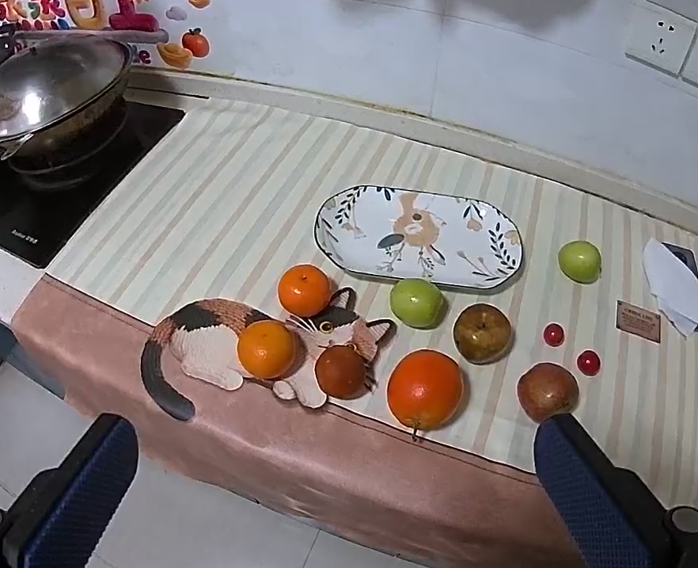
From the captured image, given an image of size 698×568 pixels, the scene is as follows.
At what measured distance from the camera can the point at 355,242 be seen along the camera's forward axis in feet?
2.09

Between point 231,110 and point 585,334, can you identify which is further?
point 231,110

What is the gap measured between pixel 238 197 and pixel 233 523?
2.790ft

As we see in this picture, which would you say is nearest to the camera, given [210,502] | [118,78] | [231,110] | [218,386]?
[218,386]

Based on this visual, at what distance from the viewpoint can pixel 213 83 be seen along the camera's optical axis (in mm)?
831

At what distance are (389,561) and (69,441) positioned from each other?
0.96 m

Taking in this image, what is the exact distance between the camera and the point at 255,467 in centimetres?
51.1

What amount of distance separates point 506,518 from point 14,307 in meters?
0.68

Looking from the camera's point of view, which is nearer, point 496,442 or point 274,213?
point 496,442

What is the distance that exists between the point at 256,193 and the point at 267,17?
299 mm

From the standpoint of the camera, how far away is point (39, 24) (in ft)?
2.76

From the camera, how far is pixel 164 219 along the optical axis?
67.0 centimetres

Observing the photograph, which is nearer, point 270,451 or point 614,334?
point 270,451

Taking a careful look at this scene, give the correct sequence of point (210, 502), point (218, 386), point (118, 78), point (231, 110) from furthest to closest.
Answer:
point (210, 502)
point (231, 110)
point (118, 78)
point (218, 386)

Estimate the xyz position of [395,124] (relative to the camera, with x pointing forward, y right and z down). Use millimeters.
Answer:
(774, 78, -263)

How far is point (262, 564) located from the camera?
3.439ft

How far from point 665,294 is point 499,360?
28.3cm

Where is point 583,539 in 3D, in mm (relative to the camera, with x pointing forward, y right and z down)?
(84, 50, 54)

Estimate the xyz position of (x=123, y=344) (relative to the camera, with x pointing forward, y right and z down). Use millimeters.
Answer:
(546, -276, 76)

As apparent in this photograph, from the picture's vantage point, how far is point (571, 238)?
2.170ft

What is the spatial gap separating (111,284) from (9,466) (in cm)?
104.1

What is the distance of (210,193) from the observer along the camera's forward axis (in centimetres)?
70.0

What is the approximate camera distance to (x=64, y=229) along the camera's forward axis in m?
0.65
